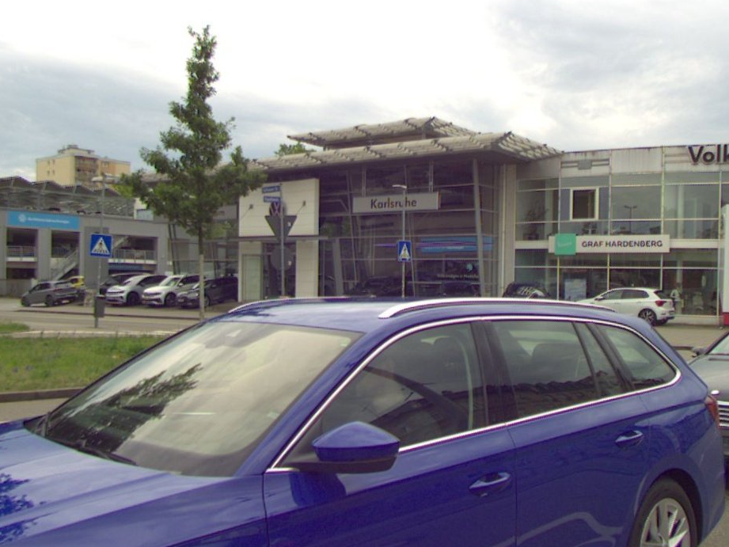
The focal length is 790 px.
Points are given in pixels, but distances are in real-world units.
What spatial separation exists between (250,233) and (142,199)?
84.8 feet

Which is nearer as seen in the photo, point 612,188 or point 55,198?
point 612,188

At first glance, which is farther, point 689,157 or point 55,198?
point 55,198

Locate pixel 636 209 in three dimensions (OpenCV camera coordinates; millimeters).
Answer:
(13578, -3066, 39777)

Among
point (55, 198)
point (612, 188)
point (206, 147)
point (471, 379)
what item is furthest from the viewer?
point (55, 198)

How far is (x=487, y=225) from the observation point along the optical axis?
37.9m

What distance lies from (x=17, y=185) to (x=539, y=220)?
51620 mm

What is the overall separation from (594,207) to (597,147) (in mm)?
4893

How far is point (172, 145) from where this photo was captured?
16.6 metres

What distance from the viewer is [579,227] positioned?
3723 cm

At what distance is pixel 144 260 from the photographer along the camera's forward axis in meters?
77.9

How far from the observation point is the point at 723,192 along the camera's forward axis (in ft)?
108

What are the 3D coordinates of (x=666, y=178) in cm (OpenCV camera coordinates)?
(1276, -387, 3382)

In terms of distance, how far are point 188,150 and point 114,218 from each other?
204 feet

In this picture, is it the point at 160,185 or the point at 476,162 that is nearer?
the point at 160,185

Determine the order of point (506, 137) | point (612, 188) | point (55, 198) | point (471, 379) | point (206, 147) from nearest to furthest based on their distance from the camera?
point (471, 379)
point (206, 147)
point (506, 137)
point (612, 188)
point (55, 198)

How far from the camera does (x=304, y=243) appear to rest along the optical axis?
39.6 metres

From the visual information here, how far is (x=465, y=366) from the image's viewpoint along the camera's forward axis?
14.2ft

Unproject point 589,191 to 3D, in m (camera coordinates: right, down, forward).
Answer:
(11.28, -3.92, 39.97)

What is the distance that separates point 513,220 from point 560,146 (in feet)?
13.0

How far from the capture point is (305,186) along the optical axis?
39623mm

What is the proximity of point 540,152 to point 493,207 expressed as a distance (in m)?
3.49

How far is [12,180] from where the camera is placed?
68.4m
